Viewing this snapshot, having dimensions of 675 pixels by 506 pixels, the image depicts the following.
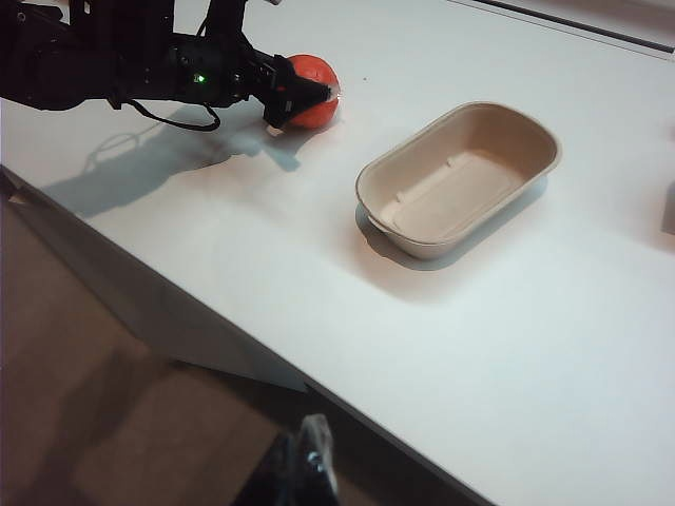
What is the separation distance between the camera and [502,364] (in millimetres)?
365

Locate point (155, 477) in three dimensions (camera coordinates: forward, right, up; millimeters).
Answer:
(1051, -410, -492)

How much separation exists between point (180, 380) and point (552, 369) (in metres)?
1.012

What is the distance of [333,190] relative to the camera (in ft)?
1.589

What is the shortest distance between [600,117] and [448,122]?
7.23 inches

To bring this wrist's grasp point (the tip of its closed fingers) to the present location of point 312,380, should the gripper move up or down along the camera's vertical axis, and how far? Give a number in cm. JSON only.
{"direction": "down", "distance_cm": 6.3}

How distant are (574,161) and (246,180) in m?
0.333

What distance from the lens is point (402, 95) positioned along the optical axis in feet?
1.851

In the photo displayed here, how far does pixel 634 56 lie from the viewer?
1.887 feet

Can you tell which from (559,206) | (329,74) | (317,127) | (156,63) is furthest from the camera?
(317,127)

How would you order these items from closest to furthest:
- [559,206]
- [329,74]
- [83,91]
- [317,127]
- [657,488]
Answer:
1. [657,488]
2. [83,91]
3. [559,206]
4. [329,74]
5. [317,127]

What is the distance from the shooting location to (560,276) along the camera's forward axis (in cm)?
40.7

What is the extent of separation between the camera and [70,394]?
1.181 meters

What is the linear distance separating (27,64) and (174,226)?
0.183 meters

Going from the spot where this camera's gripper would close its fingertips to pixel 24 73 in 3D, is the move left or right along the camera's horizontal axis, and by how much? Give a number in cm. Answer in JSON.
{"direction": "left", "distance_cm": 21.0}

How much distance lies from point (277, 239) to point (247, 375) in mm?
754

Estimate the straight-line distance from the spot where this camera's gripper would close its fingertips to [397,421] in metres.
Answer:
0.269

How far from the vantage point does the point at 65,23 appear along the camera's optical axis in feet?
1.150

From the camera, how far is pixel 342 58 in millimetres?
617

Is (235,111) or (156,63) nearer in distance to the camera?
(156,63)

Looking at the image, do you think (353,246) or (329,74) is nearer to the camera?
(353,246)

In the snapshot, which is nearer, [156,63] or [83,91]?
[83,91]

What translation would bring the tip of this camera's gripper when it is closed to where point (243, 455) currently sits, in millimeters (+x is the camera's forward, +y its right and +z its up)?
(964, -212, -413)

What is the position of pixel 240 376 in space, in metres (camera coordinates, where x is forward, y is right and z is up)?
(1.161, -0.248, -0.303)

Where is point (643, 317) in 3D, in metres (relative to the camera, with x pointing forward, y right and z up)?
(0.379, 0.236, -0.052)

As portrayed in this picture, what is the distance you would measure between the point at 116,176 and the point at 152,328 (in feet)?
1.839

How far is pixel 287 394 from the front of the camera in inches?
44.47
